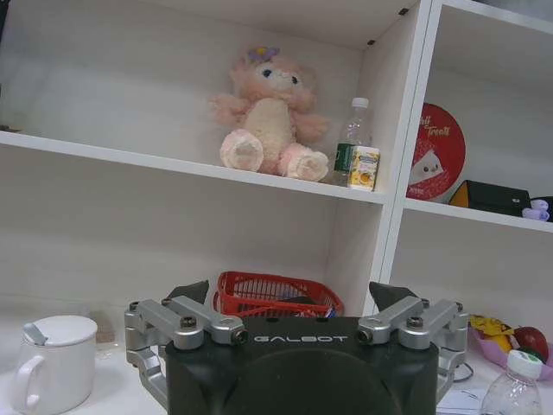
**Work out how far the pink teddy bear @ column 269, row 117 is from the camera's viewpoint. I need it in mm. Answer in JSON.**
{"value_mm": 653}

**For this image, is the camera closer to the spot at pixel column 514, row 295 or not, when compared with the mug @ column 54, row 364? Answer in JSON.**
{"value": false}

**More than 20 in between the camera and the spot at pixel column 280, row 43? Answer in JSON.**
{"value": true}

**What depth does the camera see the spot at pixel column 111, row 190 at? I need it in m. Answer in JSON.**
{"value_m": 0.742}

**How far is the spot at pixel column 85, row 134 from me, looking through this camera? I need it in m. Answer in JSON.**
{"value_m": 0.724}

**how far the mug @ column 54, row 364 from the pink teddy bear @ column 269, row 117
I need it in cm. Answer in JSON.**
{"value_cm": 51.4}

